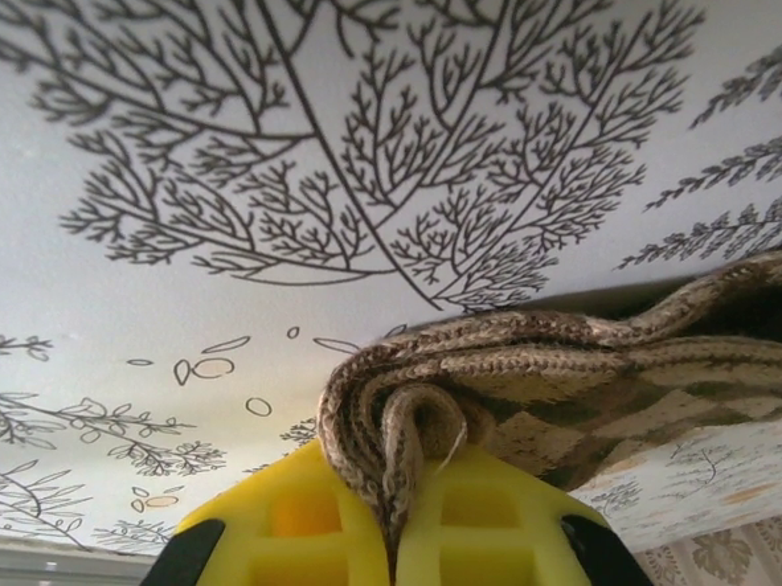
For alignment with the argyle sock at (646, 388), how much vertical motion in the tool frame does the gripper need? -> 1.5 cm up.
Operator check: the argyle sock at (646, 388) left or right of TCP? -> Right.
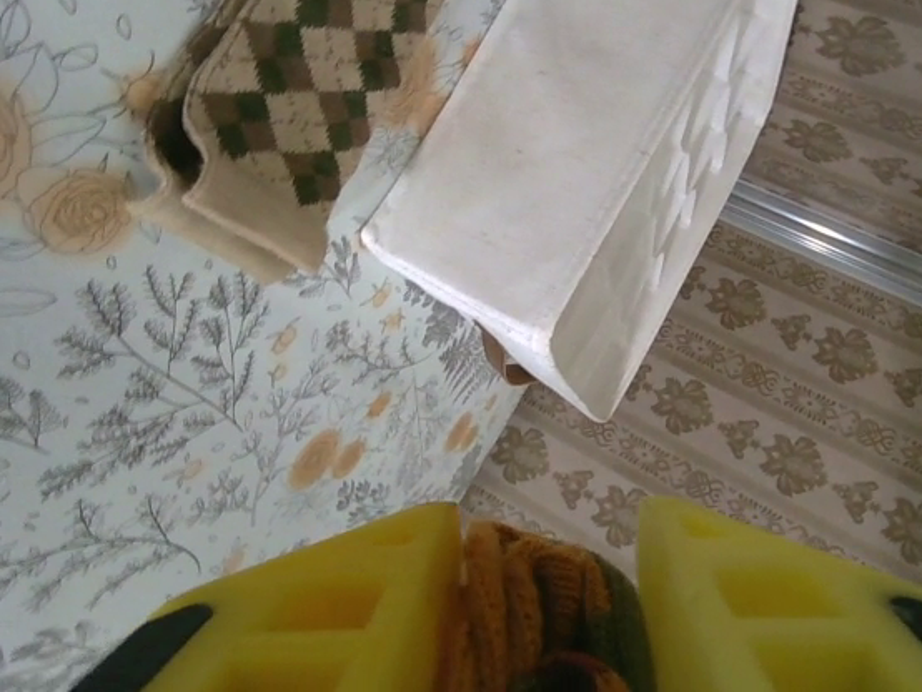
For alignment with the argyle sock at (333, 60), how much vertical motion in the tool frame does the gripper need? -> 4.6 cm up.
Operator check: the argyle sock at (333, 60) left or right of TCP? -> Left.
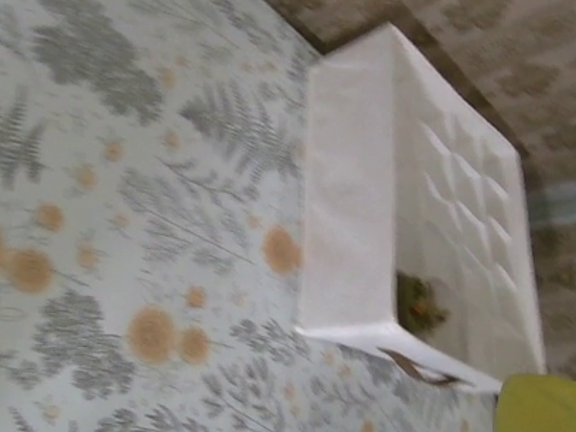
Operator check: the box at (360, 204) left or right of TCP? -> Right.
